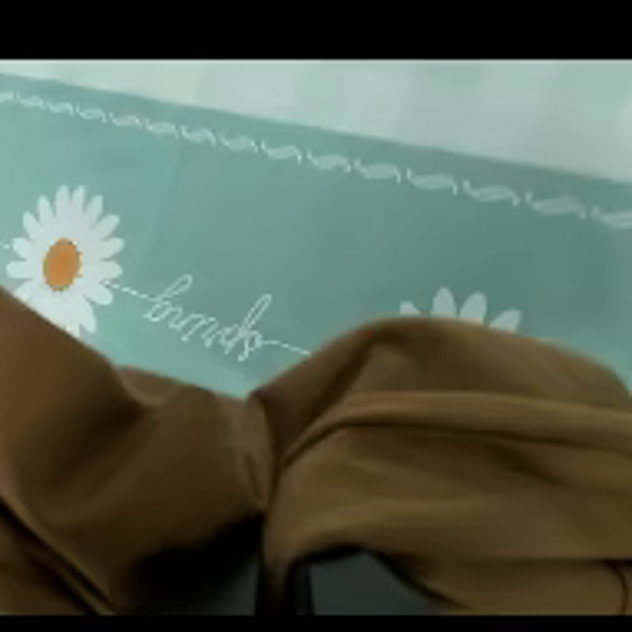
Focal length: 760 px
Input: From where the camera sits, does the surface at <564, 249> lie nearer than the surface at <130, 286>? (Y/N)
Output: Y.
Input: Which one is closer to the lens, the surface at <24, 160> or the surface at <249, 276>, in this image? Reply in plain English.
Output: Of the surface at <24, 160> and the surface at <249, 276>, the one in front from the camera's view is the surface at <249, 276>.
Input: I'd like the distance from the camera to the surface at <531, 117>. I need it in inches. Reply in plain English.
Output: In this image, the depth of the surface at <531, 117> is roughly 16.4 in.
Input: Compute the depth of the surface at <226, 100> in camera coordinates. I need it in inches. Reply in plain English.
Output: The distance from the camera to the surface at <226, 100> is 19.7 in.
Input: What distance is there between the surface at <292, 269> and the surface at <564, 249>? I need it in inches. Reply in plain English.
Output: The real-world distance between the surface at <292, 269> and the surface at <564, 249> is approximately 6.1 in.
